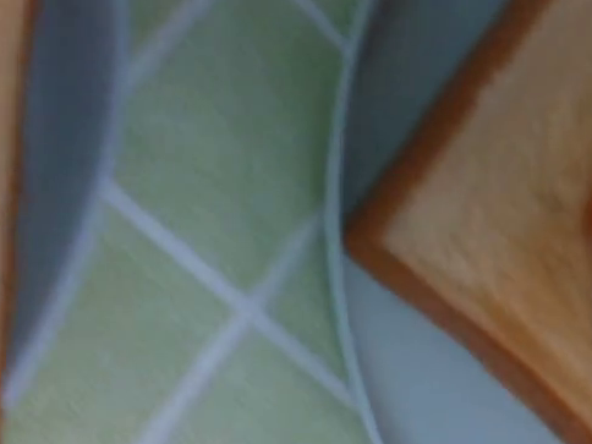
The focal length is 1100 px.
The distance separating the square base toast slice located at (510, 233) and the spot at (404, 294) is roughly 0.021 m.
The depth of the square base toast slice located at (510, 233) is 0.187 m.
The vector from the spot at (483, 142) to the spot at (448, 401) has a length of 0.052 m.
